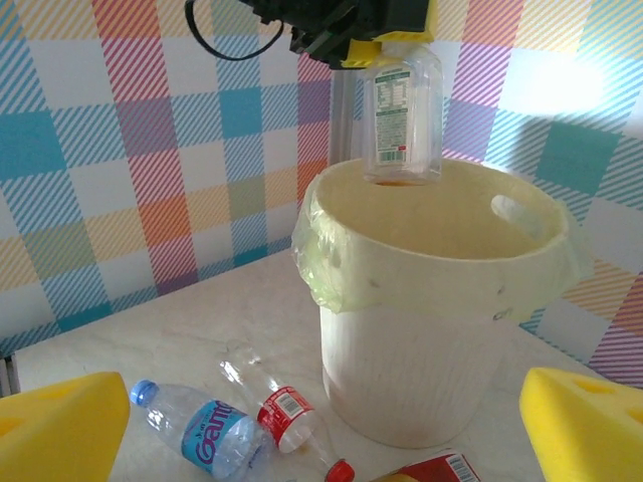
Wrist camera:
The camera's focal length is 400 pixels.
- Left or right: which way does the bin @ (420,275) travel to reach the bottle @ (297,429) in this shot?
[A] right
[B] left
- [B] left
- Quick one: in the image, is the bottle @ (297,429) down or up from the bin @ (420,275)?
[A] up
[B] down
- [B] down
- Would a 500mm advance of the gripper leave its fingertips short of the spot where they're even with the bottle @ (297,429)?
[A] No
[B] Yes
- [A] No
